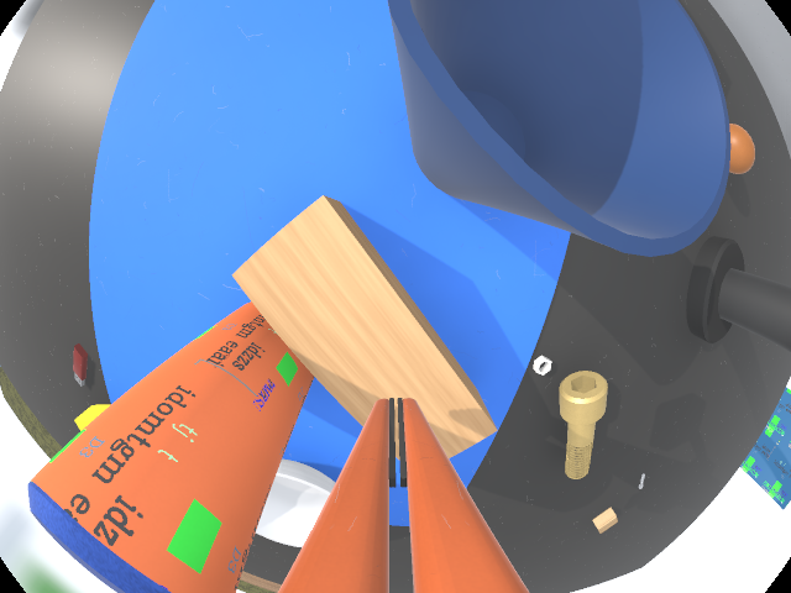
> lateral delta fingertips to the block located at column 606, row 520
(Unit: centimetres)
Close to 24.4 cm to the right.
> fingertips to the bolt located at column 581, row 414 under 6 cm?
Nope.
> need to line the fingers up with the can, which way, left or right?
Left, judging by the image.
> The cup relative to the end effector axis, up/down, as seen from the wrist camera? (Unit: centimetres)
Roughly 10.6 cm up.
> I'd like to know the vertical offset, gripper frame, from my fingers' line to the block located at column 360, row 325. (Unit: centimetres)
2.2 cm up relative to the gripper axis.
